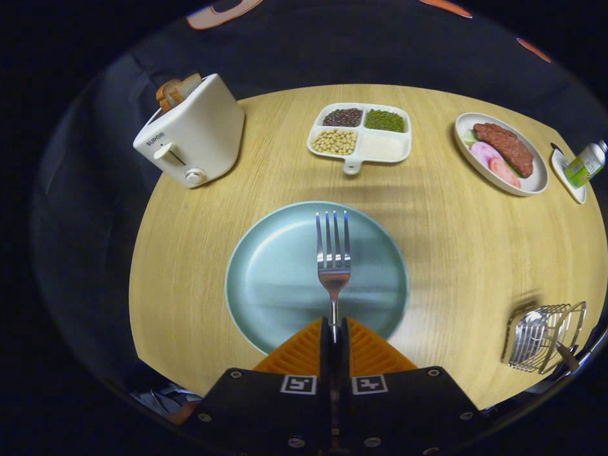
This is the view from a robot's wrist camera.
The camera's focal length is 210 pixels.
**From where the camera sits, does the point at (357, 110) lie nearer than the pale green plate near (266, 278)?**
No

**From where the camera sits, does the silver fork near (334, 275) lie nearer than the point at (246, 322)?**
Yes

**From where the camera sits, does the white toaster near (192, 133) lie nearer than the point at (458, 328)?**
No

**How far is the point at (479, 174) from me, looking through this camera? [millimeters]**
About 233 mm

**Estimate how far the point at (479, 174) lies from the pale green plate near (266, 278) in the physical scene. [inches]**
About 14.2 in

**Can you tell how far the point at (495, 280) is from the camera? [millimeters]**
About 179 mm

